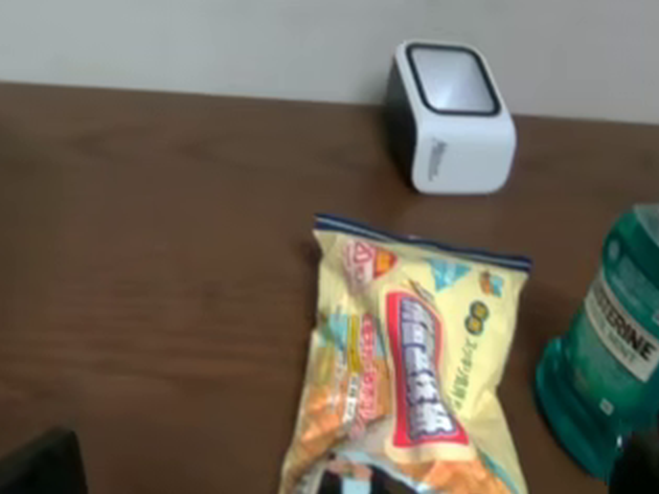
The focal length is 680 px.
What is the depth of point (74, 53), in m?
0.60
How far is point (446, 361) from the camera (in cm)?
36.8
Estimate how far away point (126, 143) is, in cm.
54.1
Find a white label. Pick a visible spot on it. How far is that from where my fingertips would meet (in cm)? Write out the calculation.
Where the fingertips would meet: pixel (336, 467), depth ≈ 9.5 cm
White label: pixel (634, 348), depth ≈ 32.4 cm
Forward = object depth − fingertip depth = 32.4 − 9.5 = 22.9 cm
Right of the fingertips ≈ 14.0 cm
Down from the fingertips ≈ 2.4 cm
Distance = √(forward² + right² + down²) = √(22.9² + 14.0² + 2.4²) = 26.9 cm
